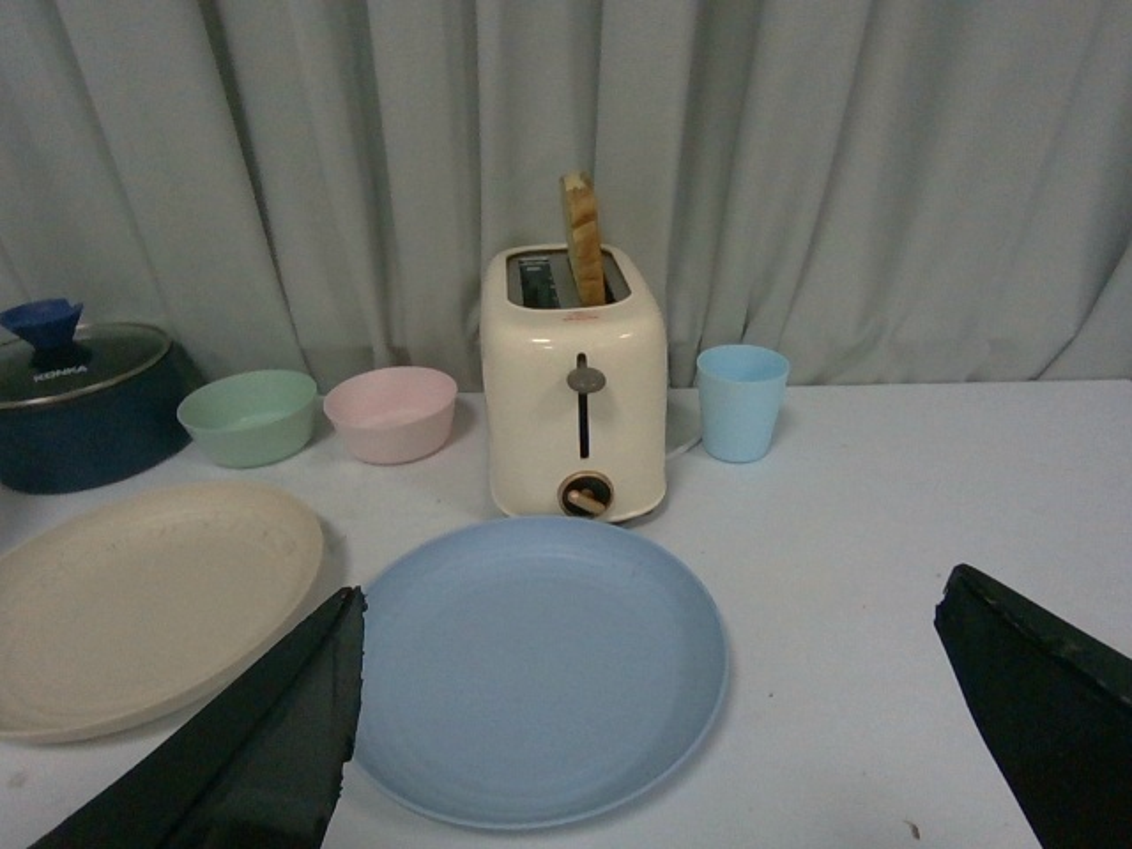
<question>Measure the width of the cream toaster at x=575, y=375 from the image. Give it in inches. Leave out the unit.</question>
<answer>4.9</answer>
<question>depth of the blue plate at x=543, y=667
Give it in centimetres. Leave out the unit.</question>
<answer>41.0</answer>
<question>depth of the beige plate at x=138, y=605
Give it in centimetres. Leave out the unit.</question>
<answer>46.2</answer>
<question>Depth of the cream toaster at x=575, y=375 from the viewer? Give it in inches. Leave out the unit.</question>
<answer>17.5</answer>
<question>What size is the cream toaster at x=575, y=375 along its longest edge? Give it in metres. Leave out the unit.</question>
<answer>0.178</answer>
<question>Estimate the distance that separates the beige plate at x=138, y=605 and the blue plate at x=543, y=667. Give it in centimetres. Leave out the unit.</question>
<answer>27.5</answer>
